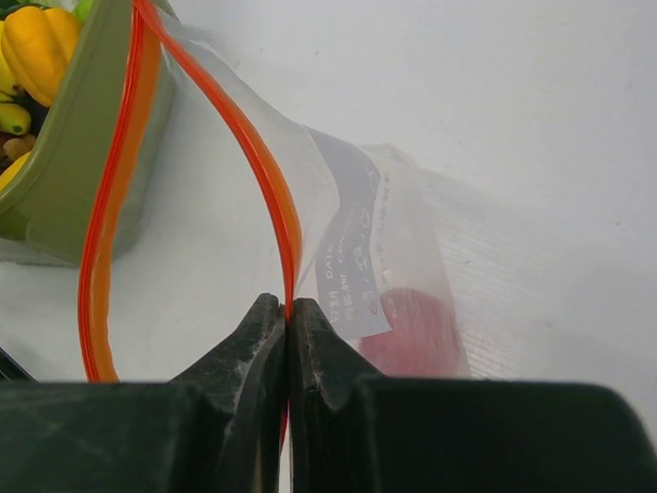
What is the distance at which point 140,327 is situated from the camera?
1.509 ft

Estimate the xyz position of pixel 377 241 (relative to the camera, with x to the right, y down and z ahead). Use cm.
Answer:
(3.7, -0.4, 35.6)

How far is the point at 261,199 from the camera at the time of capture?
477mm

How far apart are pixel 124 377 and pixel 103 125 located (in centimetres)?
24.8

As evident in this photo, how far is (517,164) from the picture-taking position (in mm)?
418

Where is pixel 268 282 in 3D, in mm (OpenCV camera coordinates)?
(-59, 34, 441)

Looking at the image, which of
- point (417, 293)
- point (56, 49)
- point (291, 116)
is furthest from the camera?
point (291, 116)

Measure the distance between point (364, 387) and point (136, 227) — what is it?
0.519m

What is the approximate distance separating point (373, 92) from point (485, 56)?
0.377 ft

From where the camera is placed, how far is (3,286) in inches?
20.98

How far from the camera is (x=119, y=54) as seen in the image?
43.4 centimetres

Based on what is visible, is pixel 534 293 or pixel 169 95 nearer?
pixel 534 293

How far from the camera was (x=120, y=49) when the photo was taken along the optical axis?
0.433 metres

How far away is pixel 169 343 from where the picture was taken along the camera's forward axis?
0.444m

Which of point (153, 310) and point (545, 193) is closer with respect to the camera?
point (545, 193)

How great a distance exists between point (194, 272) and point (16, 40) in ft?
0.876

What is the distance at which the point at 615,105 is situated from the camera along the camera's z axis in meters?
0.414

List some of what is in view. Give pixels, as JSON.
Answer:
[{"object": "clear soft plastic zip-top bag", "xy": [380, 207]}]
